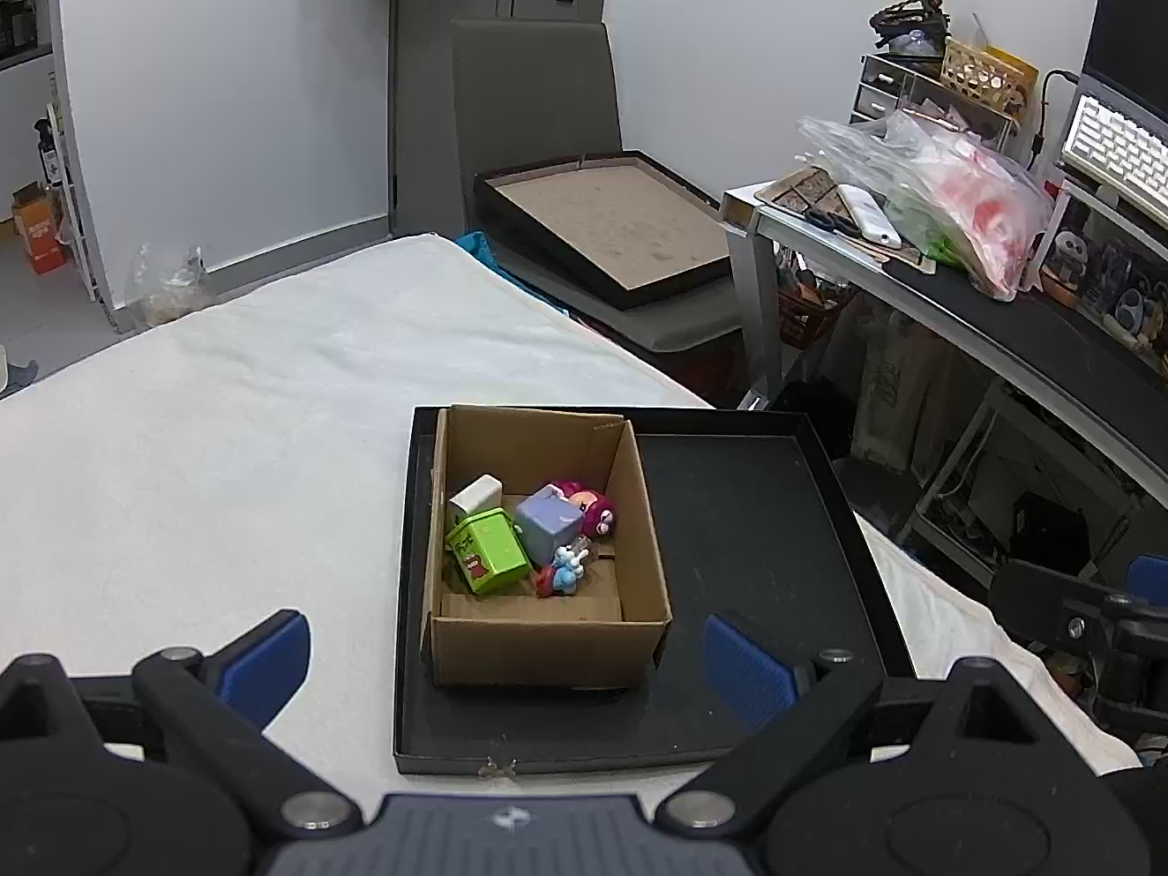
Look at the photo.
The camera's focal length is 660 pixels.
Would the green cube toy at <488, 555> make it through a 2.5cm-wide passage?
no

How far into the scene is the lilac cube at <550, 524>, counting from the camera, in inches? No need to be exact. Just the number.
19

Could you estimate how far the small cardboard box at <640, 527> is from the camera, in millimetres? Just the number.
444

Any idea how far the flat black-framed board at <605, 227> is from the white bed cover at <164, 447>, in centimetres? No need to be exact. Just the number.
70

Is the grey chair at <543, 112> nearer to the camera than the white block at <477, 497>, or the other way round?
white block

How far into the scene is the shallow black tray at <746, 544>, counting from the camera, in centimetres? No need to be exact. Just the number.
53

